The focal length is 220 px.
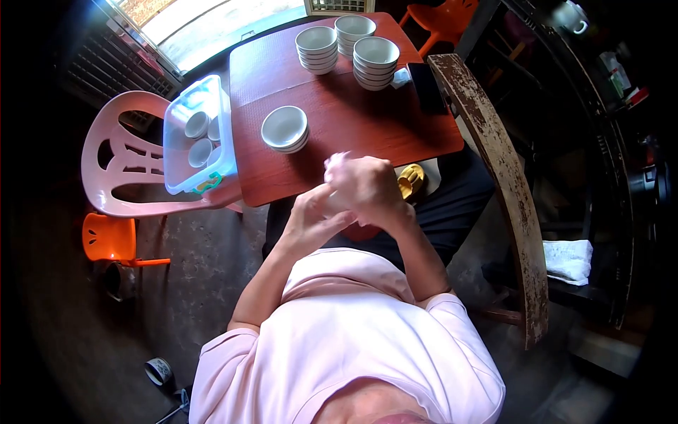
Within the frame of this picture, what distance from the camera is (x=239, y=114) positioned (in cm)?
52.0

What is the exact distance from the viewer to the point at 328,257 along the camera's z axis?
1.416 ft

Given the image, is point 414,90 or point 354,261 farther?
point 414,90

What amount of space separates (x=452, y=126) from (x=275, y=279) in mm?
546

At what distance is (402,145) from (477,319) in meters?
1.09

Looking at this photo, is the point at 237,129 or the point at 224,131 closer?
the point at 224,131

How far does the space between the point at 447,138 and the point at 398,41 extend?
1.156 feet

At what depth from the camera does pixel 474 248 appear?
1041 mm

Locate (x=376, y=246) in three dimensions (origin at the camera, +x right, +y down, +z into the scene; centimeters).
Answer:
(9.2, 8.8, 52.5)

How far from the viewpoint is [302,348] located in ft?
0.71

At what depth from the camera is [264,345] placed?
0.22 m

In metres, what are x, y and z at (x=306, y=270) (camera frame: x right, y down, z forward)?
(-0.064, 0.117, 0.413)

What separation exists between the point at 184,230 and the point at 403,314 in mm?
1311

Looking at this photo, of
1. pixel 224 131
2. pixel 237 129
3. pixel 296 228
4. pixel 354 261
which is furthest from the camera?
pixel 237 129

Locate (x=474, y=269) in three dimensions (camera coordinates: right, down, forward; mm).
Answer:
(756, 327, 1017)

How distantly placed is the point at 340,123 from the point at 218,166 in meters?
0.32

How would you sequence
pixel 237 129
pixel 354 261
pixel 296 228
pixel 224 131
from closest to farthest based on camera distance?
1. pixel 296 228
2. pixel 354 261
3. pixel 224 131
4. pixel 237 129

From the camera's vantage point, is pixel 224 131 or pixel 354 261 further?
pixel 224 131

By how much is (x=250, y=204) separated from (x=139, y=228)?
1.40 m

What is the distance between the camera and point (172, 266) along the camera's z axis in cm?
104.9

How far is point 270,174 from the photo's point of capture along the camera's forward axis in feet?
1.65

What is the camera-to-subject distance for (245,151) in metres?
0.51

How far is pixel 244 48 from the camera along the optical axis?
21.16 inches
